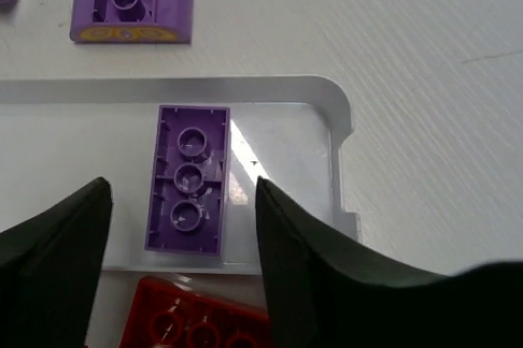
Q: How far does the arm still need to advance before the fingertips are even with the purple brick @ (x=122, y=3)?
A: 4.2 in.
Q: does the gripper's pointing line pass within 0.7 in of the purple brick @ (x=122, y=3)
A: No.
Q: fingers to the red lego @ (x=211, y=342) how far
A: 2.7 in.
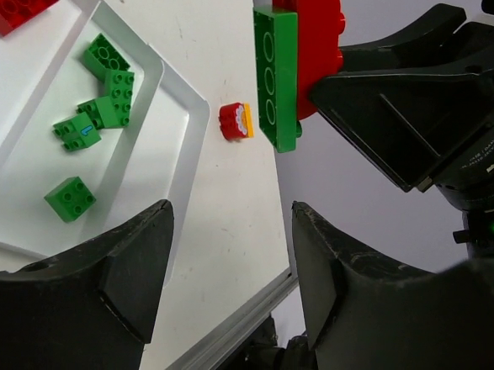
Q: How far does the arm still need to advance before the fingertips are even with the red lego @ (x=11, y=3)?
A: 8.4 in.
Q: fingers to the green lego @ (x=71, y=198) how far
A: 9.0 in.
